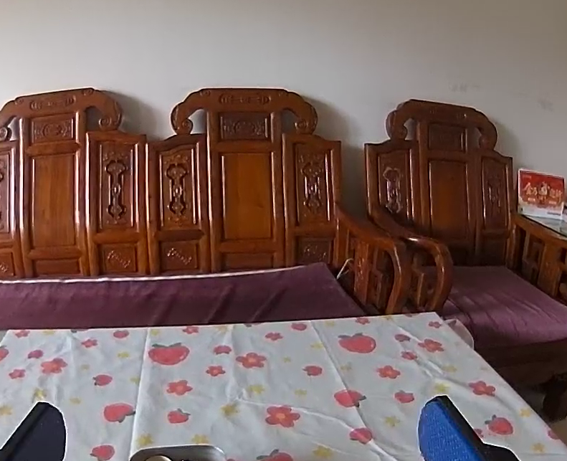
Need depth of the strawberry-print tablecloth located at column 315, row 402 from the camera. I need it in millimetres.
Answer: About 688 millimetres.
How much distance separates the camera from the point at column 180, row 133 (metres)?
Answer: About 1.516 metres.
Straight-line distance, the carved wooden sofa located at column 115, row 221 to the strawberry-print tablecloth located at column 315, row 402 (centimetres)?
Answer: About 107.2 centimetres.
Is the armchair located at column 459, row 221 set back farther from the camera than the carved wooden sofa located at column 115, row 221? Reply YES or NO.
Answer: YES.
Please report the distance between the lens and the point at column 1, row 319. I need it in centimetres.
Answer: About 108.3 centimetres.
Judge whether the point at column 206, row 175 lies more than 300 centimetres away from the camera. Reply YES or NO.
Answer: NO.
